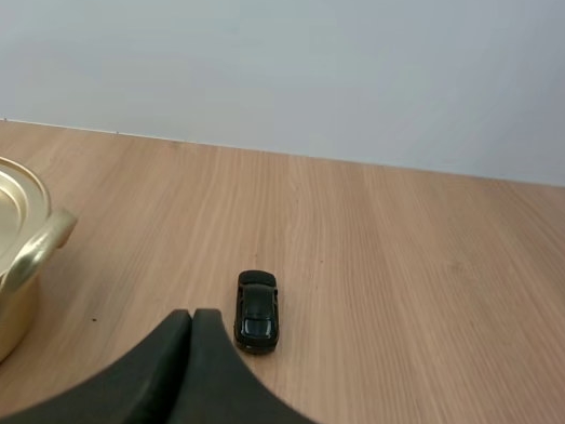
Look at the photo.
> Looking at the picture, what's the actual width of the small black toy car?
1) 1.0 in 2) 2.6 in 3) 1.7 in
1
